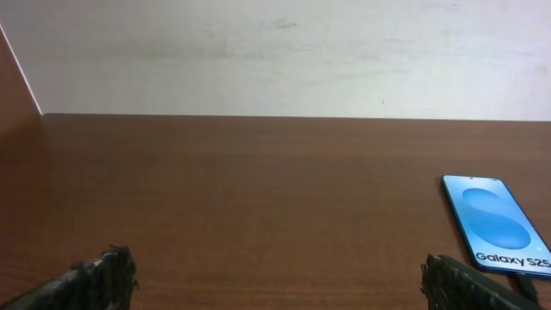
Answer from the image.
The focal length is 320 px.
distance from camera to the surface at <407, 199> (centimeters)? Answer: Estimated at 39.3 centimeters.
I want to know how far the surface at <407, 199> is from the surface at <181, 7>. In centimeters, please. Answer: Approximately 48.1 centimeters.
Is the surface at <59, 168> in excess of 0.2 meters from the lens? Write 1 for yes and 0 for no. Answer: 1
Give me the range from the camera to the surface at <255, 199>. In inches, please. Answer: 16.0 inches from the camera.
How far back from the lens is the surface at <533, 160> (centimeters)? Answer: It's 46.1 centimeters away.
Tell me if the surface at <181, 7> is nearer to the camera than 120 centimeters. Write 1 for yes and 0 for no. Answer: 1
